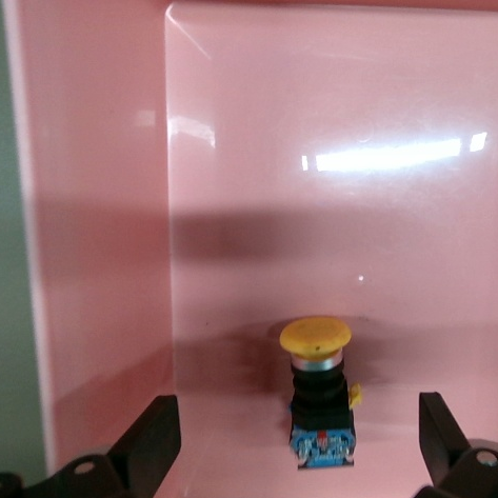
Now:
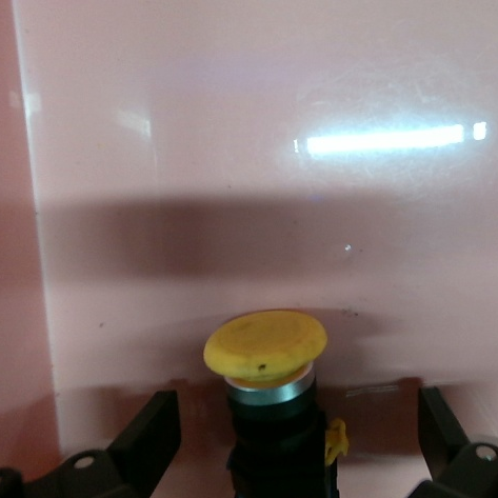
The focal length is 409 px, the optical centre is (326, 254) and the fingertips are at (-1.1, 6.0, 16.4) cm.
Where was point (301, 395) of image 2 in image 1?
[335, 367]
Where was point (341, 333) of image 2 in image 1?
[358, 332]
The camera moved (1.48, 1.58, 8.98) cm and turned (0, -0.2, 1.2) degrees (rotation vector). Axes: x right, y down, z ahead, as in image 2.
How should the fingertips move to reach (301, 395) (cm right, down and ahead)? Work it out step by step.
Match in image 1: (335, 367)
Lens distortion: small
Corrected for the turn = (335, 367) rotated by (0, 0.2, -1.2) degrees = (339, 367)
Parallax in x = 339 − 301 = 38 px
Pixels from centre = 339 − 326 = 13 px
Depth = (focal length × move right − pixels from centre × move ahead) / parallax = (409 × 1.48 − 13 × 8.98) / 38 = (605.32 − 116.74) / 38 = 488.58 / 38 = 12.9 cm
Right of the camera = (x − centre x) × depth / focal length = (301 − 326) × 12.9 / 409 = -0.8 cm
Down from the camera = (y − centre y) × depth / focal length = (395 − 254) × 12.9 / 409 = 4.4 cm
Offset = (right, down, depth) − fingertips = (-0.8, 4.4, 12.9) − (-1.1, 6.0, 16.4) = (0.3, -1.6, -3.5) cm
Between the fingers? no
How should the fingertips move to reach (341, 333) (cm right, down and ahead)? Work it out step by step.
Match in image 1: (358, 332)
Lens distortion: small
Corrected for the turn = (358, 332) rotated by (0, 0.2, -1.2) degrees = (361, 331)
Parallax in x = 361 − 341 = 20 px
Pixels from centre = 361 − 326 = 35 px
Depth = (focal length × move right − pixels from centre × move ahead) / parallax = (409 × 1.48 − 35 × 8.98) / 20 = (605.32 − 314.3) / 20 = 291.02 / 20 = 14.6 cm
Right of the camera = (x − centre x) × depth / focal length = (341 − 326) × 14.6 / 409 = 0.5 cm
Down from the camera = (y − centre y) × depth / focal length = (333 − 254) × 14.6 / 409 = 2.8 cm
Offset = (right, down, depth) − fingertips = (0.5, 2.8, 14.6) − (-1.1, 6.0, 16.4) = (1.6, -3.2, -1.8) cm
Between the fingers? no
